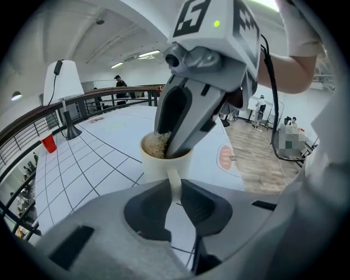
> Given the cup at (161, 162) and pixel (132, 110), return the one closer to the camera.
Going with the cup at (161, 162).
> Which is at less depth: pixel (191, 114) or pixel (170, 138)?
Pixel (191, 114) is nearer.
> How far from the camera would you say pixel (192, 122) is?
It's 0.083 metres away.
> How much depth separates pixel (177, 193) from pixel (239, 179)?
0.072 metres more distance.
